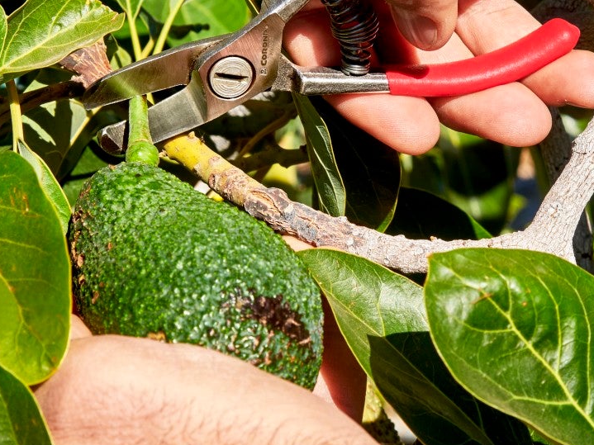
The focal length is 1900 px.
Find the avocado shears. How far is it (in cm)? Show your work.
Location: (275, 71)
Edges: (90, 87), (576, 31)
Size in pixels = √((576 − 90)² + (87 − 31)²) = 489 px
Physical size ≈ 18.1 cm
Depth = focal length × physical size ÷ size in pixels = 1900 × 18.1 ÷ 489 = 70.3 cm
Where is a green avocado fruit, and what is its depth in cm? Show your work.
Location: (191, 271)
Edges: (75, 211), (320, 343)
Size in pixels = √((320 − 75)² + (343 − 211)²) = 278 px
Physical size ≈ 9.1 cm
Depth = focal length × physical size ÷ size in pixels = 1900 × 9.1 ÷ 278 = 62.2 cm
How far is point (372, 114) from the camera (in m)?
0.728
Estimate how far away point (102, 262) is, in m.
0.625
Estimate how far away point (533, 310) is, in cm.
58.2
